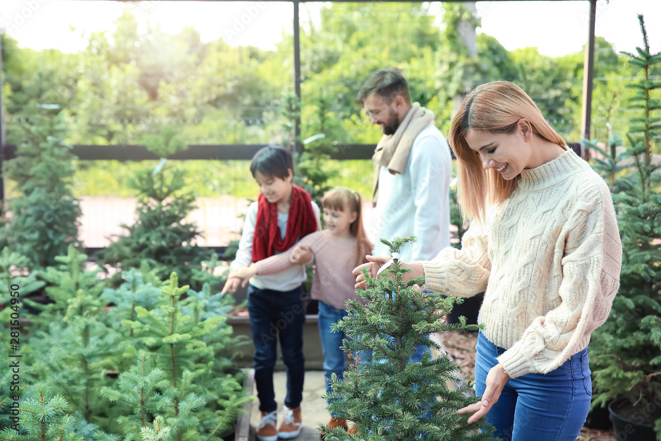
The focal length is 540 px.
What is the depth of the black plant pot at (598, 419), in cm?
326.2
